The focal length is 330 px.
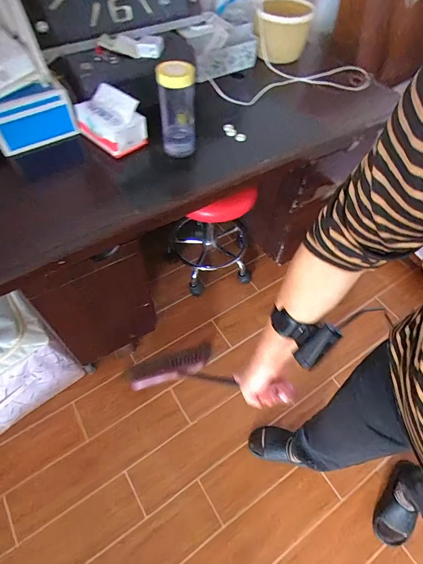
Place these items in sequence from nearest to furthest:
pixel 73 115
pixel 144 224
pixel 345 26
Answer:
pixel 144 224 < pixel 73 115 < pixel 345 26

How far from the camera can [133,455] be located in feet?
3.596

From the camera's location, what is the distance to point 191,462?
108.8 cm

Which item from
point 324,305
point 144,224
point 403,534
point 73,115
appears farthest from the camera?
point 403,534

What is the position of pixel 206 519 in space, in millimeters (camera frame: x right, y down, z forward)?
(-14, 728, 1000)

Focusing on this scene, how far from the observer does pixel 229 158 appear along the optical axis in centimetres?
107.9

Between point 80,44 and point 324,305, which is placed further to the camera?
point 80,44

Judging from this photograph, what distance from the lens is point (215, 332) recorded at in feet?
4.355

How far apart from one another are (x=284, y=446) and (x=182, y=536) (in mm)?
406

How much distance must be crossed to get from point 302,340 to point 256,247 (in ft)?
3.497

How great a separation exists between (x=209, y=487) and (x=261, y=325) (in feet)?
1.980

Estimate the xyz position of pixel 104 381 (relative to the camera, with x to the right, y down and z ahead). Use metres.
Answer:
(-0.402, 0.376, 1.230)

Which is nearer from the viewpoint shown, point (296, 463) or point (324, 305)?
point (324, 305)

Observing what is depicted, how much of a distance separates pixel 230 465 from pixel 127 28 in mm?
1313

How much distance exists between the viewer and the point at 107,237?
666 mm

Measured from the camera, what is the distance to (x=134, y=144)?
30.24 inches

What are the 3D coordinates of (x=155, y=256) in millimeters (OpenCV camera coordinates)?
(-243, -110, 1423)

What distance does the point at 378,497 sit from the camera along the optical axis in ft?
3.294

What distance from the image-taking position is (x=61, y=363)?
106.6cm

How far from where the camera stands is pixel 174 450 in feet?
3.635

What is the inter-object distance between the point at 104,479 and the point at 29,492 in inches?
8.81

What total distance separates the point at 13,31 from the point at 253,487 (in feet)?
4.563

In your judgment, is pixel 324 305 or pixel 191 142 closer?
pixel 324 305
